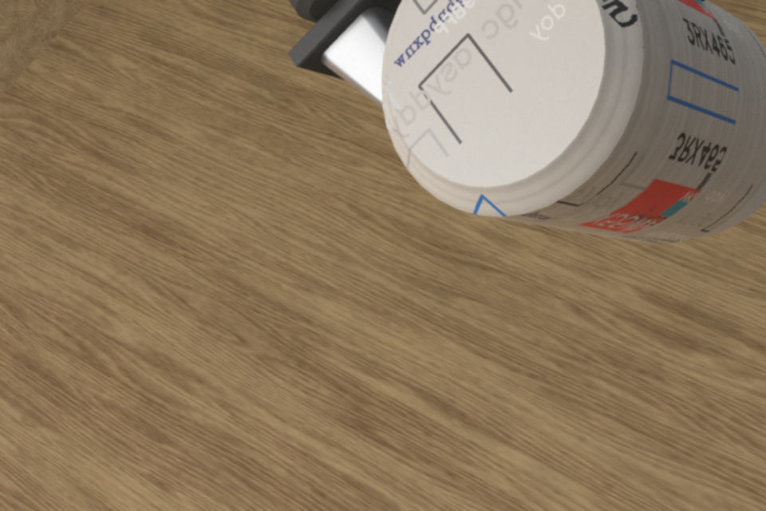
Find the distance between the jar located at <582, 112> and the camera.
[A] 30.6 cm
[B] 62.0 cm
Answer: [A]
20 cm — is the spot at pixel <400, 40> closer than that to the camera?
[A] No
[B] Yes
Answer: [A]
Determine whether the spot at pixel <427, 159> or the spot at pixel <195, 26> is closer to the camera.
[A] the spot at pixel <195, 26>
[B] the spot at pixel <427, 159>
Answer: [B]
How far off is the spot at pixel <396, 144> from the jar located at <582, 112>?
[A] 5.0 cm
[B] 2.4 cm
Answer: [A]
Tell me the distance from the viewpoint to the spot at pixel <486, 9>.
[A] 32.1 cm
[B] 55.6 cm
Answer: [A]
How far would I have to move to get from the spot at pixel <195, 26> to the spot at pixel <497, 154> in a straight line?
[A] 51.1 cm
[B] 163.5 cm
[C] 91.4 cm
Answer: [B]
